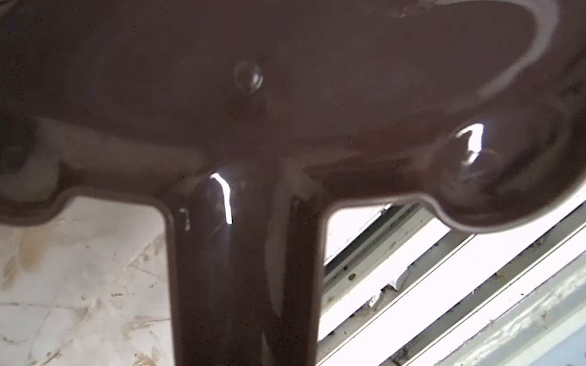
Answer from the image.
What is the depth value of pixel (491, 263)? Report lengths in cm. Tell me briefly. 18.6 cm or so.
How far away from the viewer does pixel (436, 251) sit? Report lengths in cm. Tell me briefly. It's about 18.1 cm away.
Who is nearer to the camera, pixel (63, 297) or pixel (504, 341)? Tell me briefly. Pixel (63, 297) is nearer.
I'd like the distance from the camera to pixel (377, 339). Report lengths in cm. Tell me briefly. It's roughly 19.0 cm from the lens.
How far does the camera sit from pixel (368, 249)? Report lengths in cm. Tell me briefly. The depth is 17.9 cm.
